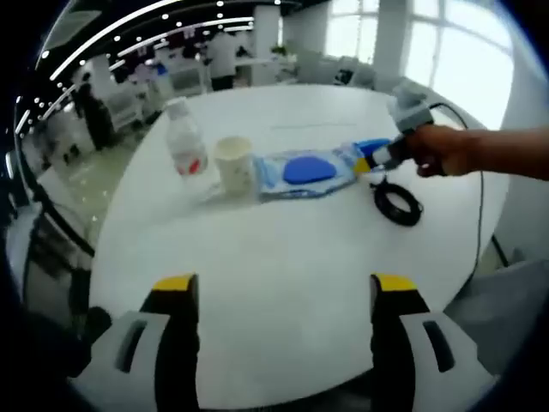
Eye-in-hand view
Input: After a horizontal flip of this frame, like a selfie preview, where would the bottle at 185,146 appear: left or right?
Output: Right
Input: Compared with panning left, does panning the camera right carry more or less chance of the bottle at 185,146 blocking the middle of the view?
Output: Less
